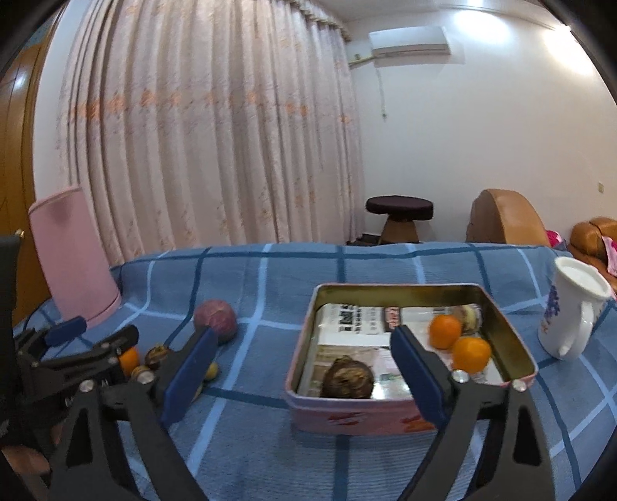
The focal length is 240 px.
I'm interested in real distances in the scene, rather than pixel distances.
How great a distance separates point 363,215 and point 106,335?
2.581 meters

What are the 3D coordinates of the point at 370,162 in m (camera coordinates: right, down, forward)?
(0.740, -1.092, 2.309)

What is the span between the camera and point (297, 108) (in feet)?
4.770

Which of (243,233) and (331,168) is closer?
(243,233)

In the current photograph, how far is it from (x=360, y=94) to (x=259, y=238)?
1971 millimetres

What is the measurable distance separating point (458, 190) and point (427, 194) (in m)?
0.349

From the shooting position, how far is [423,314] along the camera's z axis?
0.823 feet

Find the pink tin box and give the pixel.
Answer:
[503,347]

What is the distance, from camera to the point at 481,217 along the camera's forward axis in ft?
4.038

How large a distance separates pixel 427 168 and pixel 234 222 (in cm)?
194.2

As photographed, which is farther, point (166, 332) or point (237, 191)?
point (237, 191)

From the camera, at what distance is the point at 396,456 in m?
0.116

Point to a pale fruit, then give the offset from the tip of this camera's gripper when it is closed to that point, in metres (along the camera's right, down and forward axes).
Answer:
(471, 317), offset (0.180, 0.020, 0.069)

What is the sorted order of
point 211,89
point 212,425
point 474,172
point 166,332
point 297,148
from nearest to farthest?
point 212,425
point 166,332
point 211,89
point 297,148
point 474,172

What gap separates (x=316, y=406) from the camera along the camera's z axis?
0.431 ft

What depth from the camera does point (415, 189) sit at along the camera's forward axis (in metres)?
2.164

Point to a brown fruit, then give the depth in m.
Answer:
[349,380], 0.161 m

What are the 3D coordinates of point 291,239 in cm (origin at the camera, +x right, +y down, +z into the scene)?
(-6.9, -17.1, 168.9)

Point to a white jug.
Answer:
[571, 312]

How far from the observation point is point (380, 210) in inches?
74.19

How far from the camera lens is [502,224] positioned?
81.2 cm
